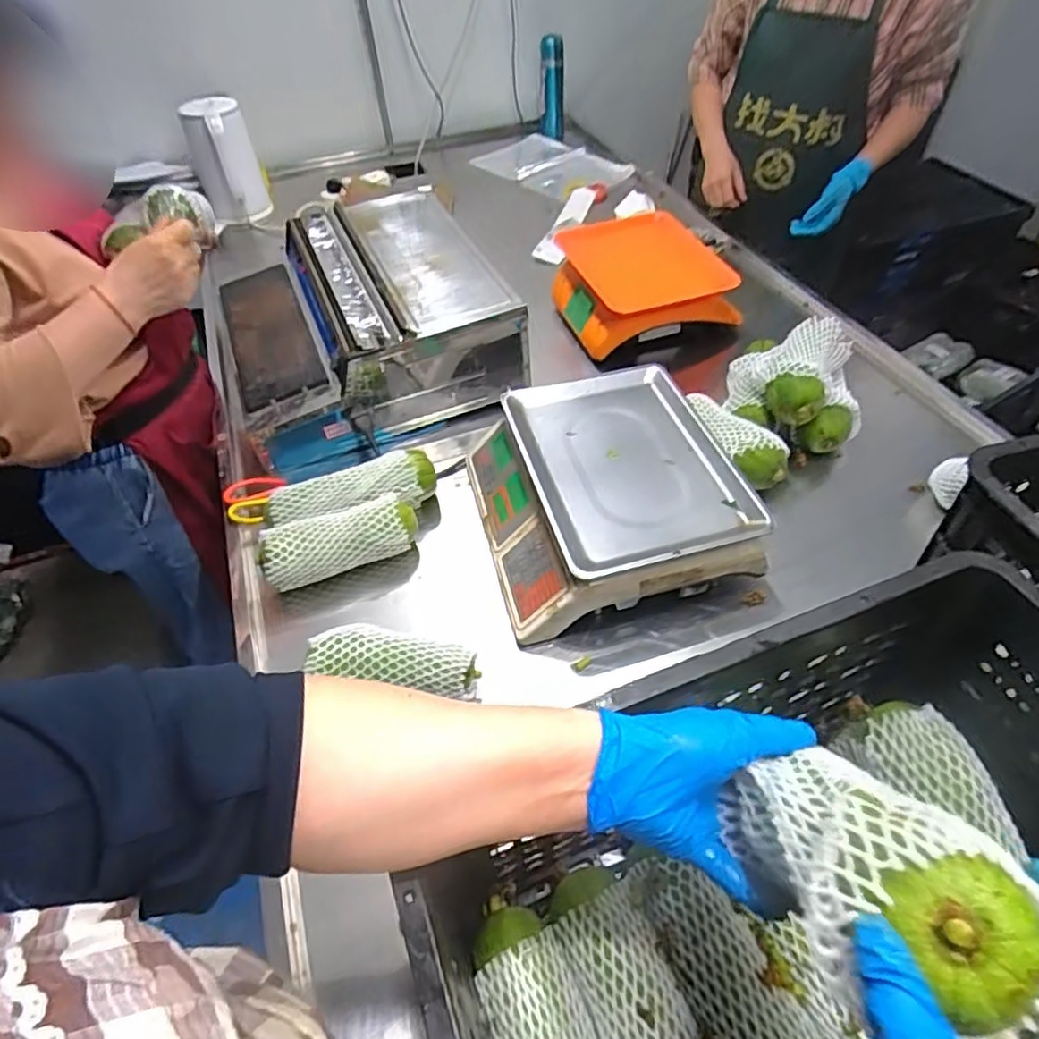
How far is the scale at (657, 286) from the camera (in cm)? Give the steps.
Endpoints: (560, 316), (736, 271)
Real size ≈ 33.3 cm
Size in pixels = √((736 - 560)² + (316 - 271)²) = 182 px
Focal length ≈ 650 px
Distance = focal length × real size / size in pixels = 650 × 33.3 / 182 = 118.9 cm
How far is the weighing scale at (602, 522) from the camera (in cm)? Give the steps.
Endpoints: (501, 594), (770, 514)
Real size ≈ 36.8 cm
Size in pixels = √((770 - 501)² + (594 - 514)²) = 281 px
Distance = focal length × real size / size in pixels = 650 × 36.8 / 281 = 85.1 cm
